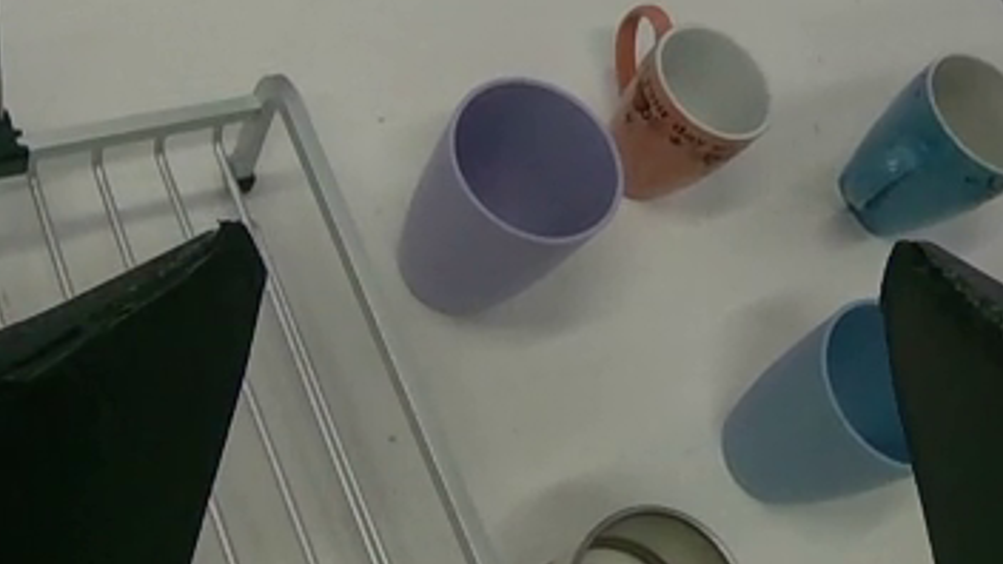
At full length, the lavender cup at column 522, row 175 measures close to 11.1 cm.
The blue cup at column 953, row 141 sits 59.7 cm from the camera.
The real-world width of the salmon-pink mug at column 713, row 121 is close to 7.7 cm.
Looking at the lavender cup at column 522, row 175 and the salmon-pink mug at column 713, row 121, the one further back is the salmon-pink mug.
